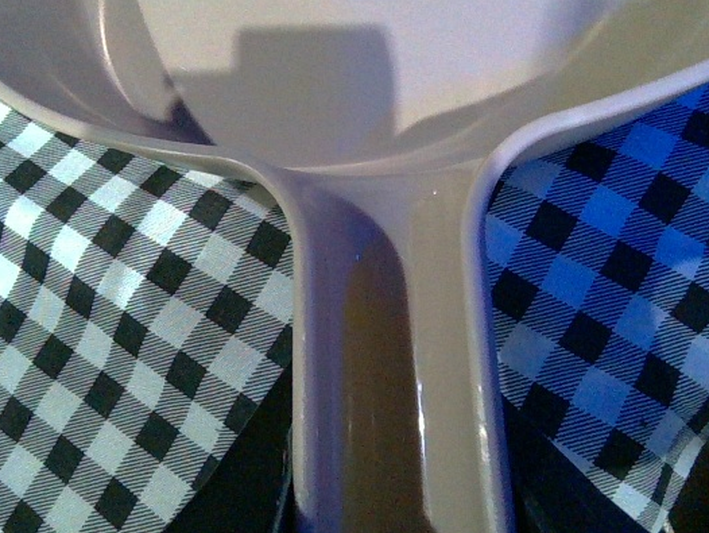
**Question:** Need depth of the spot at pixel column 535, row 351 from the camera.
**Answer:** Roughly 5.1 inches.

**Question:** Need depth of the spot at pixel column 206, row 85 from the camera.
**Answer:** Roughly 6.2 inches.

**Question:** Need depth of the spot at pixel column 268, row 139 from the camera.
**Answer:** Roughly 6.0 inches.

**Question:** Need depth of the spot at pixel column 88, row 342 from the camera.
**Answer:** Roughly 5.9 inches.

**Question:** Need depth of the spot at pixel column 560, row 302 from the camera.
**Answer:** Roughly 5.2 inches.

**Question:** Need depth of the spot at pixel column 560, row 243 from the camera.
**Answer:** Roughly 5.2 inches.

